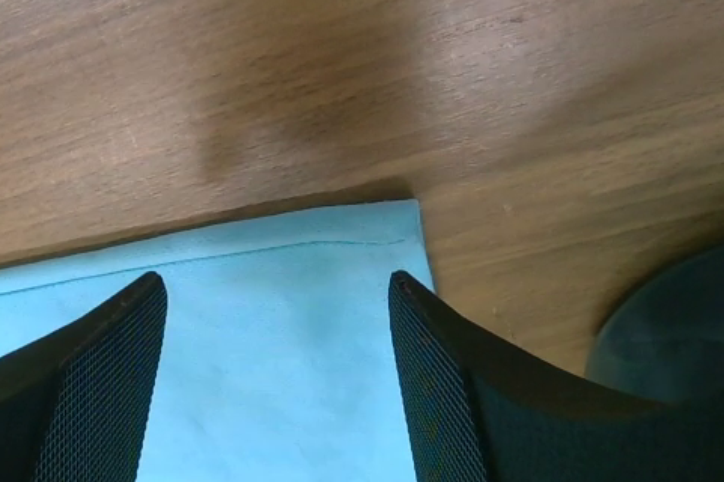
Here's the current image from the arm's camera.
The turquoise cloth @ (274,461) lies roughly 12.6 centimeters from the fingertips.
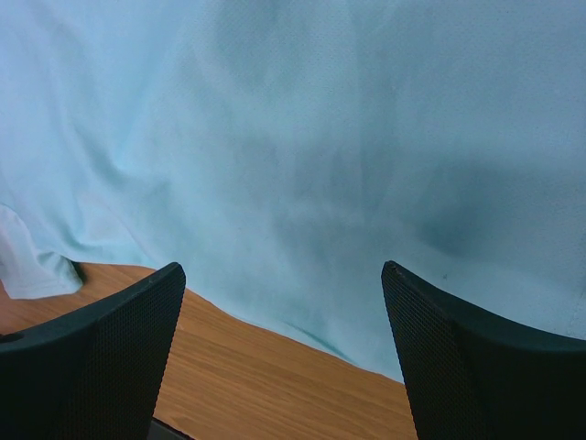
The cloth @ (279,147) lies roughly 6.7 centimeters from the fingertips.
